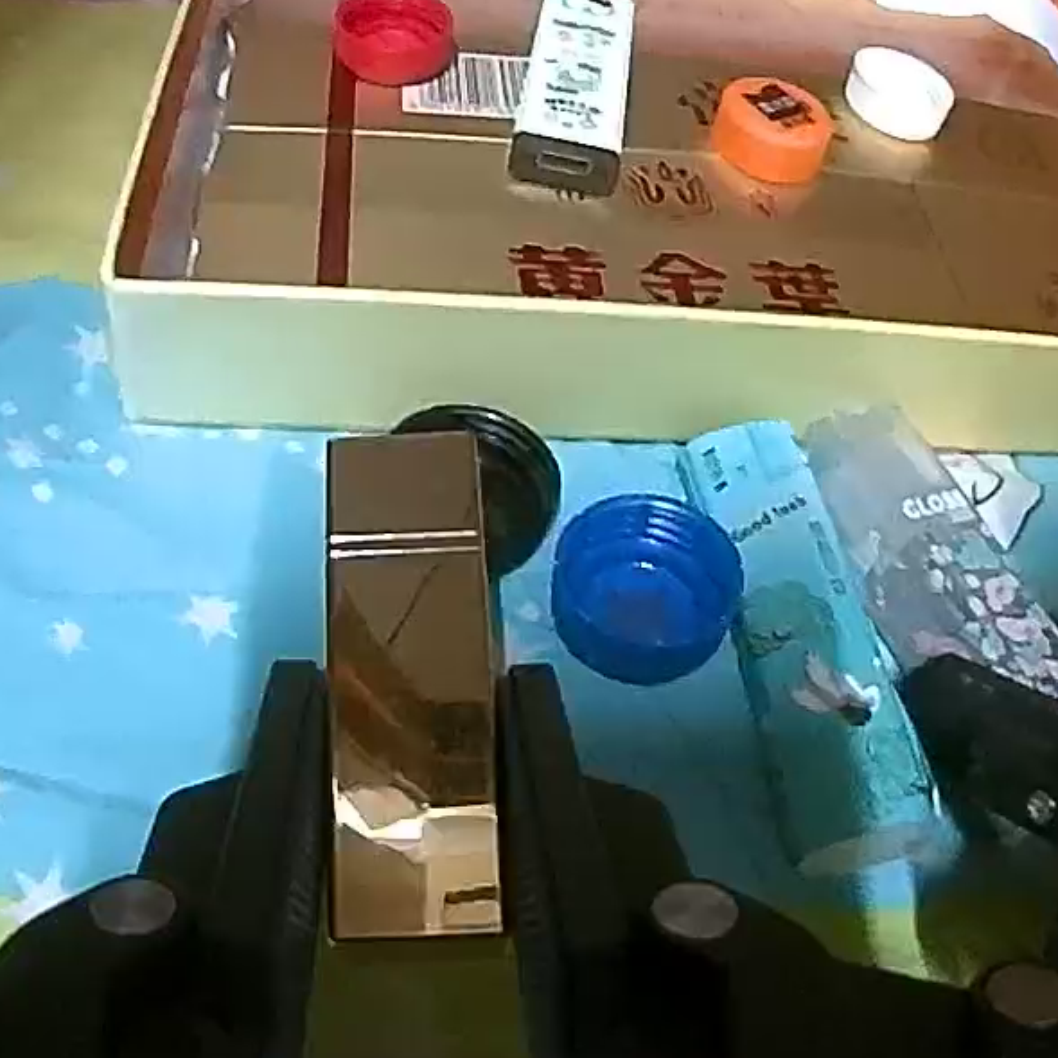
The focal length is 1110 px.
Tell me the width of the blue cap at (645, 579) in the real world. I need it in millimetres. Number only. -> 29
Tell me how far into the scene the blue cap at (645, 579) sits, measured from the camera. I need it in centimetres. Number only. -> 17.0
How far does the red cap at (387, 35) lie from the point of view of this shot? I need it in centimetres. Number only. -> 26.6
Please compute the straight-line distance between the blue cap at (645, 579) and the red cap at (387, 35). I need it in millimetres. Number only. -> 160
